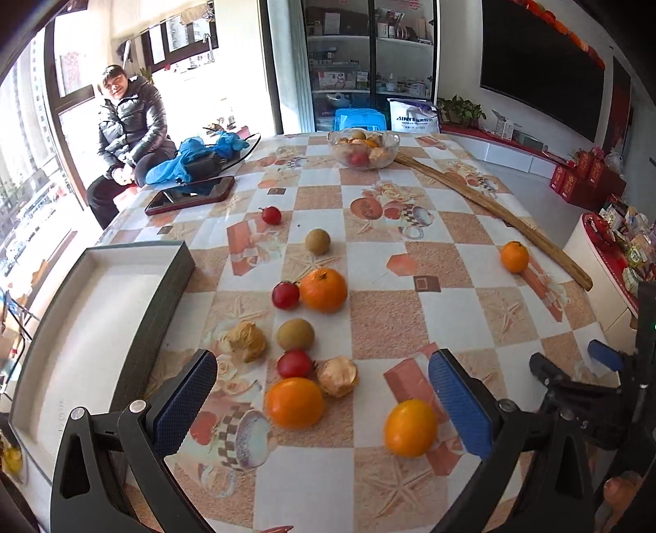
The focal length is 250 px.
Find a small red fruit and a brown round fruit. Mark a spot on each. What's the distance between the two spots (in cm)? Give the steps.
Small red fruit: at (294, 364), depth ≈ 15.7 cm
Brown round fruit: at (295, 334), depth ≈ 17.1 cm
Offset across the image ≈ 1.7 cm
Depth offset = 17.1 - 15.7 = 1.4 cm
Distance = √(offset across the image² + depth offset²) = √(1.7² + 1.4²) = 2.2 cm
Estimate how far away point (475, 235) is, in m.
0.275
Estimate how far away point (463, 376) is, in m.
0.079
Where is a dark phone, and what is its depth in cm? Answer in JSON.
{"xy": [191, 194], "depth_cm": 31.4}
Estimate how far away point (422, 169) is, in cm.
37.8
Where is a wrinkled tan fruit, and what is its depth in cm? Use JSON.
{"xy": [337, 376], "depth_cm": 15.7}
